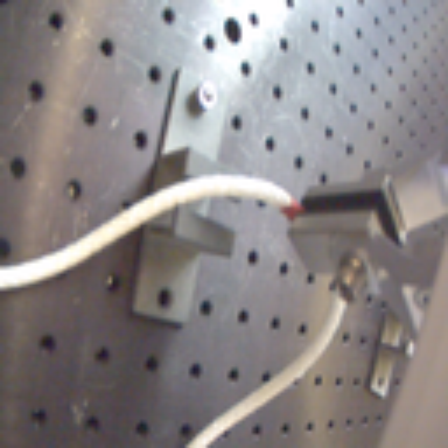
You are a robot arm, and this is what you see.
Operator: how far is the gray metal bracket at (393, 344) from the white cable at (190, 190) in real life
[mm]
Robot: 219
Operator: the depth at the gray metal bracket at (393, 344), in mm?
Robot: 273
